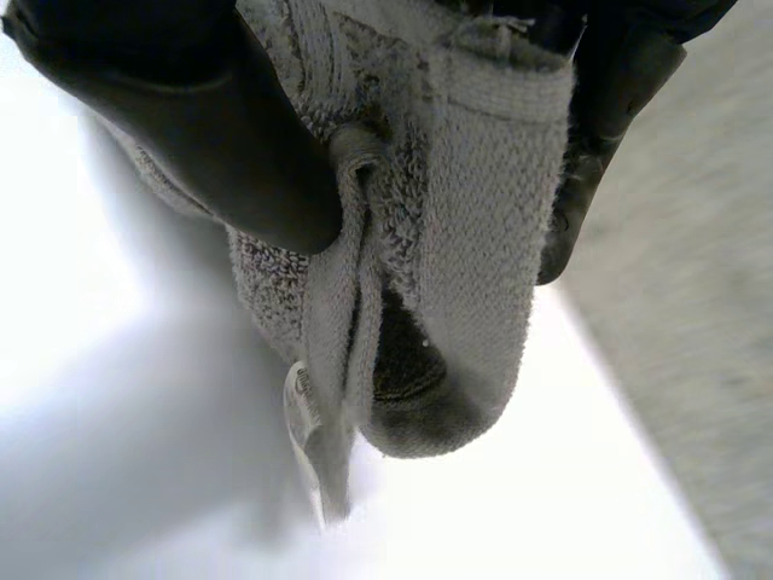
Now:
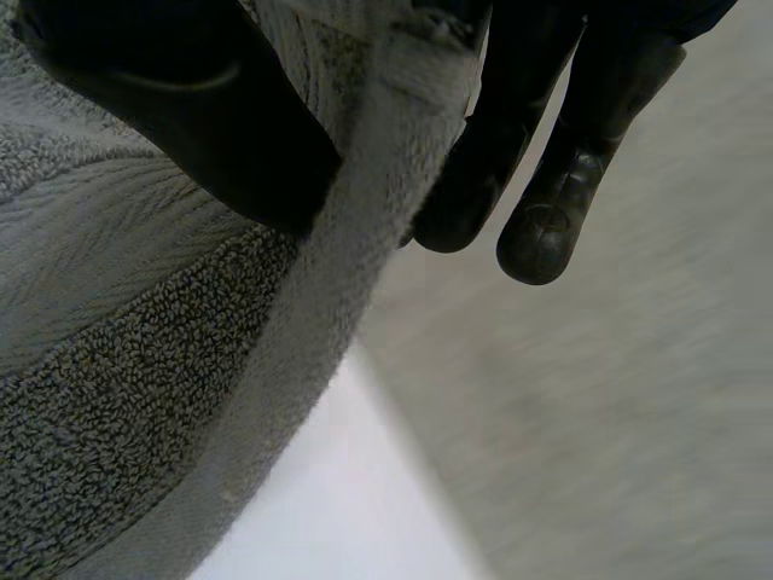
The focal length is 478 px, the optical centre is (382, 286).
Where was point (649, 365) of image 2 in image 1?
out of view
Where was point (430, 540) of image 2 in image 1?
[652, 483]
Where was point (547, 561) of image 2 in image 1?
out of view
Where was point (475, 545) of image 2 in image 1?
[703, 499]
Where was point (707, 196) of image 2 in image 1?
out of view
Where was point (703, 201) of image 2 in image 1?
out of view
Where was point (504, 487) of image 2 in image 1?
[751, 436]
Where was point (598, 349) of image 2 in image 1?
out of view
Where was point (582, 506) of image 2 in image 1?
out of view
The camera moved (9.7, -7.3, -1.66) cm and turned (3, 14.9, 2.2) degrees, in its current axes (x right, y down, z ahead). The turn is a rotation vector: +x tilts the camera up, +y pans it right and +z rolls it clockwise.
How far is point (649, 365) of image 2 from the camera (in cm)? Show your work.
Same point in image 1: out of view, so can't triangulate
Depth by eye ≈ 48.5 cm
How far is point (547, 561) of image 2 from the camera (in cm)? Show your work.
Same point in image 1: out of view, so can't triangulate
Depth by eye ≈ 53.9 cm
